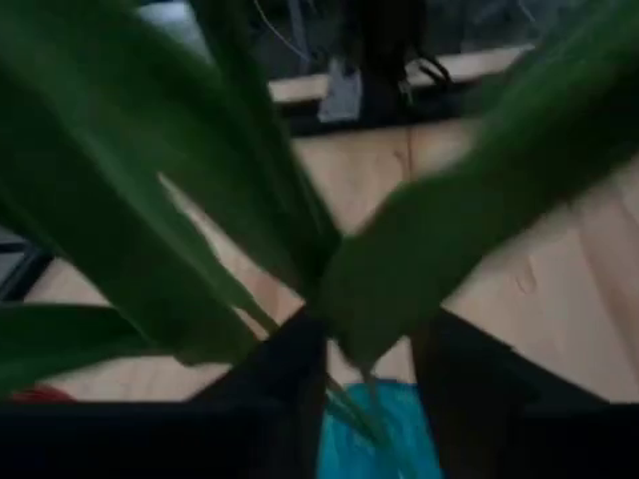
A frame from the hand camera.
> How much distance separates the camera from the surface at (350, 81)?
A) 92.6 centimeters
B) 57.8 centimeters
B
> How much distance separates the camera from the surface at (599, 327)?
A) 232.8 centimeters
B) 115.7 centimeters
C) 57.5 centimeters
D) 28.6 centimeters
D
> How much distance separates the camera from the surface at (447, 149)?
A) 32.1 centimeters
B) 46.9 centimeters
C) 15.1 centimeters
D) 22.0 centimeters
B
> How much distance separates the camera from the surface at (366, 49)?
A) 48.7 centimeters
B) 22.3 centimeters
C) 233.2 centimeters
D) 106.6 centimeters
A
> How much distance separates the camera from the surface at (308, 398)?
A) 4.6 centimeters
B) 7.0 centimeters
B
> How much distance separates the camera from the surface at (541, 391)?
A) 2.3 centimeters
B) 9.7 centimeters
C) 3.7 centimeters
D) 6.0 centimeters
D
